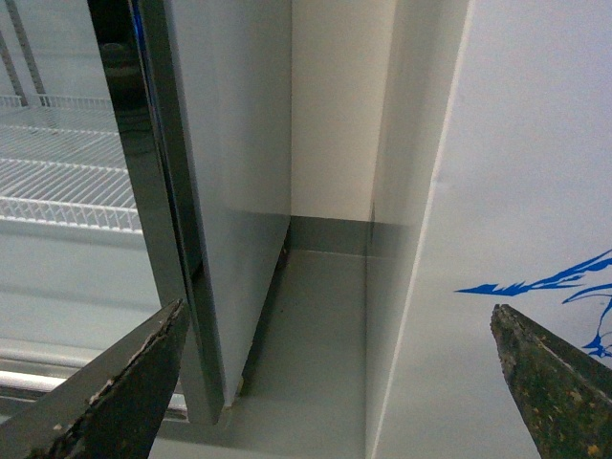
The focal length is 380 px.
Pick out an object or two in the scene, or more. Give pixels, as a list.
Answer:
- tall cabinet [221, 143]

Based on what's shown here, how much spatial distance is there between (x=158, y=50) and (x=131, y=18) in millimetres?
25

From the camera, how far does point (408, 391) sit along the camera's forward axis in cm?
36.0

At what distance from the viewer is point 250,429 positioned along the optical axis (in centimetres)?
56.6

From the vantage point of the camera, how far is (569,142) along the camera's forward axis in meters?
0.21

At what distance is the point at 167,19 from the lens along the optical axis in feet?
0.83

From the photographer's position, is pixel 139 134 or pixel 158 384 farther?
pixel 139 134

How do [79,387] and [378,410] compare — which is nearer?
[79,387]

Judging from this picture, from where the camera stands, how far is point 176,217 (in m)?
0.31

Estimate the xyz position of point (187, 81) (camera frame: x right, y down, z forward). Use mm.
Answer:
(-89, -116, 288)

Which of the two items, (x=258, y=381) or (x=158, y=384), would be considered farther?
(x=258, y=381)

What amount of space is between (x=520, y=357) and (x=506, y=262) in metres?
0.20

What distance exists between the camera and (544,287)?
27.0 cm

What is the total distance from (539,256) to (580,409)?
8.47 inches

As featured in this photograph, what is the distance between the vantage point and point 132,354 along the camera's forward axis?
2.97 inches

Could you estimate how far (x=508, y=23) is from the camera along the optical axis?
0.608 feet

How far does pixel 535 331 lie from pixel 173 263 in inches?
11.76

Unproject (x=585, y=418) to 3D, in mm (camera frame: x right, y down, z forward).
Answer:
(52, 34, 70)
